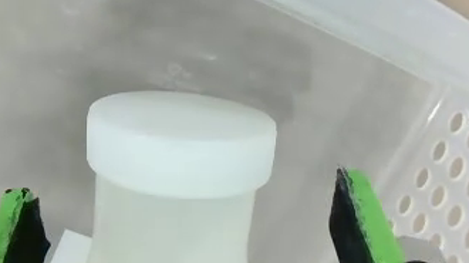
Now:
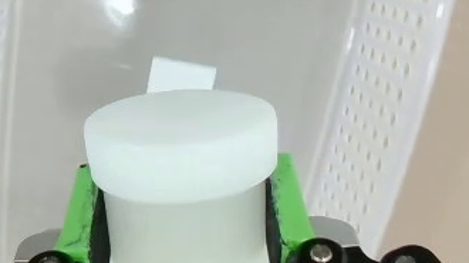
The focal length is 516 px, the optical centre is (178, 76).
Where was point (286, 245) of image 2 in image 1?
on the gripper
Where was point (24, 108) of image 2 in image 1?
out of view
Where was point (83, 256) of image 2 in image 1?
on the gripper
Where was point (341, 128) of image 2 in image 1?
out of view
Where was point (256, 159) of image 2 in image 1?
moved
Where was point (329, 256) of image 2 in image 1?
on the gripper
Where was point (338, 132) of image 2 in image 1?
out of view
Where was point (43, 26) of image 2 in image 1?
out of view
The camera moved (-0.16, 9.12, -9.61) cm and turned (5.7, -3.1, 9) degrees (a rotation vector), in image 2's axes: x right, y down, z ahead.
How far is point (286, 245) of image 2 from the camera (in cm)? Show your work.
In image 1: it moves with the camera, so can't triangulate
Depth ≈ 11.3 cm
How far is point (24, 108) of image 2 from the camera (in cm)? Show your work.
In image 1: out of view, so can't triangulate
Depth ≈ 28.0 cm
